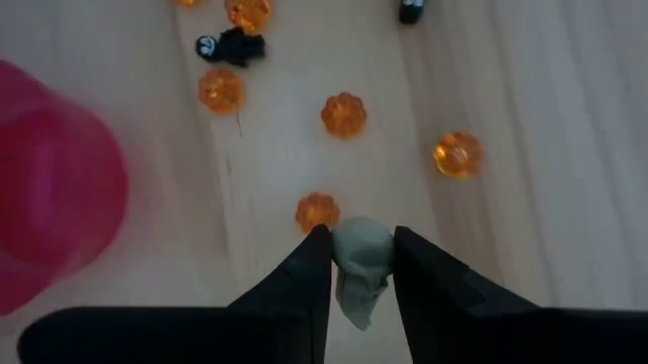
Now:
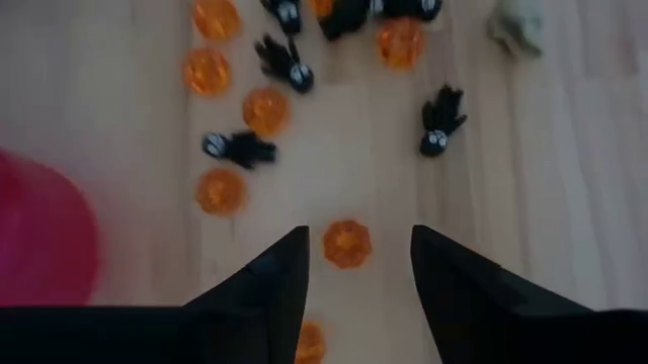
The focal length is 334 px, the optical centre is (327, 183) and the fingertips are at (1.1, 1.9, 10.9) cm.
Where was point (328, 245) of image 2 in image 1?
[326, 119]
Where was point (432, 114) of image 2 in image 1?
out of view
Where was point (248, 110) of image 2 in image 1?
[231, 9]
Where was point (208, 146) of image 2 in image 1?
[201, 48]
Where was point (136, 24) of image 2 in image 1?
out of view
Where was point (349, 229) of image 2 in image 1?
[344, 101]
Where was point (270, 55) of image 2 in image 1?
out of view
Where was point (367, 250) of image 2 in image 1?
[362, 116]
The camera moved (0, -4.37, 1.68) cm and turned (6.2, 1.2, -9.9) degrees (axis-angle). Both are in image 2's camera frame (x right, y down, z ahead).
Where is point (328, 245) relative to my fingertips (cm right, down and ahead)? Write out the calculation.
Match in image 1: (326, 119)
Lens distortion: small
Without the rotation = (326, 119) rotated by (-6.2, -1.2, 9.9) degrees = (327, 156)
Shift in y = 156 - 245 = -89 px
Pixels from centre = 156 - 183 = -27 px
Depth = (focal length · move down - pixels from centre · move ahead) / shift = (334 · (-4.37) - (-27) · 1.68) / (-89) = (-1459.58 - (-45.36)) / (-89) = -1414.22 / (-89) = 15.9 cm
Right of the camera = (x - centre x) · depth / focal length = (328 - 327) · 15.9 / 334 = 0.0 cm
Down from the camera = (y - centre y) · depth / focal length = (245 - 183) · 15.9 / 334 = 3.0 cm
Offset = (right, down, depth) - fingertips = (0.0, 3.0, 15.9) - (1.1, 1.9, 10.9) = (-1.1, 1.1, 5.0) cm
Between the fingers? no
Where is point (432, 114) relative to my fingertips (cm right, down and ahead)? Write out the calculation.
Match in image 1: out of view, so can't triangulate
Estimated depth ≈ 16.1 cm
Right of the camera = (x - centre x) · depth / focal length = (432 - 327) · 16.1 / 334 = 5.1 cm
Down from the camera = (y - centre y) · depth / focal length = (114 - 183) · 16.1 / 334 = -3.3 cm
Offset = (right, down, depth) - fingertips = (5.1, -3.3, 16.1) - (1.1, 1.9, 10.9) = (4.0, -5.2, 5.2) cm
Between the fingers? no
